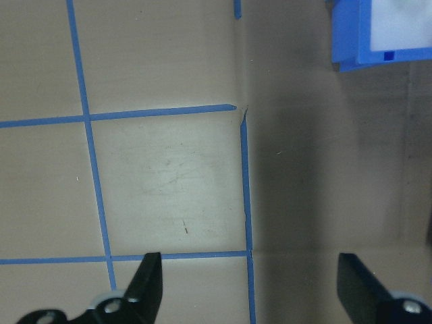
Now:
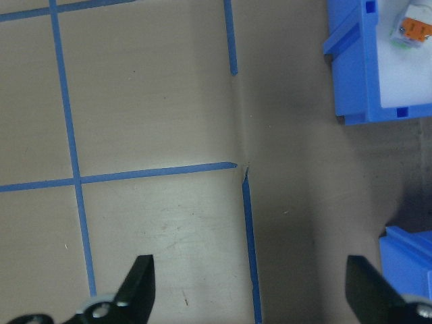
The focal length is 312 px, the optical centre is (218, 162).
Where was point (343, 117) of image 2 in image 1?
[338, 64]
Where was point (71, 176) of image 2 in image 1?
[81, 113]
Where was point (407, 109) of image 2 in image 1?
[393, 52]
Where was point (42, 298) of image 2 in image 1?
[56, 223]
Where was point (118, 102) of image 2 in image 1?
[125, 43]
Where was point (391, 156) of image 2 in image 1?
[380, 104]
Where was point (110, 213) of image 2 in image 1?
[117, 149]
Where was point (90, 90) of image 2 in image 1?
[97, 30]
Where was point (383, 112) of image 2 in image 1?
[371, 55]
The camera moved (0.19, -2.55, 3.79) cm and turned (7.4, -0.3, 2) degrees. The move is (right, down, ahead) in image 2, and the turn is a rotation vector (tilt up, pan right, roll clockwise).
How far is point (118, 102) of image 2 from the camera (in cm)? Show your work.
Match in image 1: (125, 43)
Lens distortion: small
Corrected for the turn = (125, 43) rotated by (-7.4, 0.3, -2) degrees = (127, 90)
Parallax in y = 90 - 102 = -12 px
Pixels from centre = 90 - 162 = -72 px
Depth = (focal length * move down - pixels from centre * move ahead) / parallax = (312 * (-2.55) - (-72) * 3.79) / (-12) = (-795.6 - (-272.88)) / (-12) = -522.72 / (-12) = 43.6 cm
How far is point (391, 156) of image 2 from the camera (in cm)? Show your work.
Match in image 1: (380, 104)
Lens distortion: small
Corrected for the turn = (380, 104) rotated by (-7.4, 0.3, -2) degrees = (378, 139)
Parallax in y = 139 - 156 = -17 px
Pixels from centre = 139 - 162 = -23 px
Depth = (focal length * move down - pixels from centre * move ahead) / parallax = (312 * (-2.55) - (-23) * 3.79) / (-17) = (-795.6 - (-87.17)) / (-17) = -708.43 / (-17) = 41.7 cm
